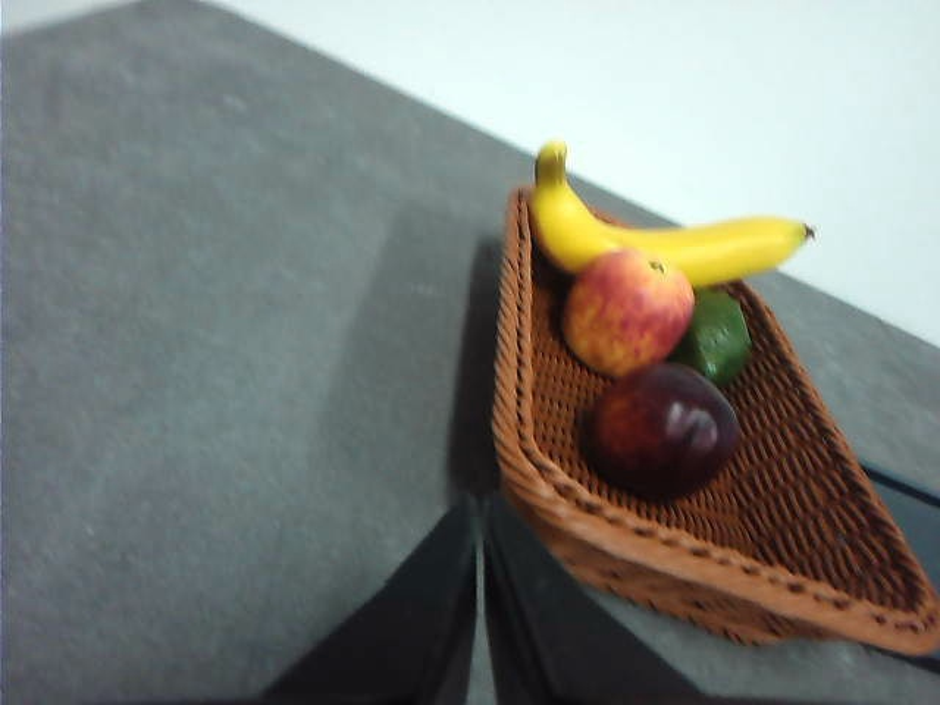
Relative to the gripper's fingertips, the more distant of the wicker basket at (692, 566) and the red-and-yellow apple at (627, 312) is the red-and-yellow apple.
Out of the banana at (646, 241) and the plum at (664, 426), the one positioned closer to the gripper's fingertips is the plum.
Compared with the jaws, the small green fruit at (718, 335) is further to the right in the image.
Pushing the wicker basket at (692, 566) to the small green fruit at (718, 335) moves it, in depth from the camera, farther
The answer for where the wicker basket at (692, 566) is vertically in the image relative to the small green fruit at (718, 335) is down.
